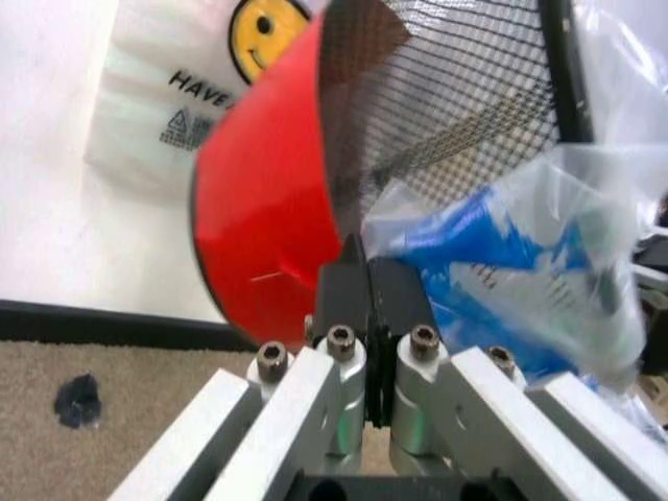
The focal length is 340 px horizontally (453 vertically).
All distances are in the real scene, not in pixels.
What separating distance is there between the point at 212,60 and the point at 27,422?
1.265 feet

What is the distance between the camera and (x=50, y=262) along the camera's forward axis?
16.33 inches

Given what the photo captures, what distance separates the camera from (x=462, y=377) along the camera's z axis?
0.240 feet

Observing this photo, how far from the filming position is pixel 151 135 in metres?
0.374

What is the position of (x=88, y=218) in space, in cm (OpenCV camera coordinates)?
(-29.9, -3.4, 40.8)

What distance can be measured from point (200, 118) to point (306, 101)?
27.1 centimetres

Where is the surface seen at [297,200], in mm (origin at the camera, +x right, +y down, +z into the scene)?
(-18, -21, 171)

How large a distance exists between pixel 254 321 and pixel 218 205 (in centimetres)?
6.1

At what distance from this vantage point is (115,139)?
360 millimetres

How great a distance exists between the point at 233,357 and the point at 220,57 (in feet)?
1.326

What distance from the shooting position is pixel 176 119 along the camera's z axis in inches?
14.84

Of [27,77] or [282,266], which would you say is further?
[27,77]

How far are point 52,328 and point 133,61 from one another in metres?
0.309

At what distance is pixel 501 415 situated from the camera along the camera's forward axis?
2.51 inches

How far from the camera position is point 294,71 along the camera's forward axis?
172 mm

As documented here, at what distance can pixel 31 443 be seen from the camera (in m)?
0.391

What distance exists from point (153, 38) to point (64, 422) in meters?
0.369

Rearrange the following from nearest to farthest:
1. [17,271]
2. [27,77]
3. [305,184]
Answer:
1. [305,184]
2. [27,77]
3. [17,271]

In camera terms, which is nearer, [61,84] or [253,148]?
[253,148]

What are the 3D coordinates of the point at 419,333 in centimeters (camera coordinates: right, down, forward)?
(2.3, 1.6, 9.2)

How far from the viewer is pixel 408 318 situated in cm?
9.9

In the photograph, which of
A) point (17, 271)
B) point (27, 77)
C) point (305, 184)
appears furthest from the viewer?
point (17, 271)

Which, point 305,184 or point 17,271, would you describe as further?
point 17,271
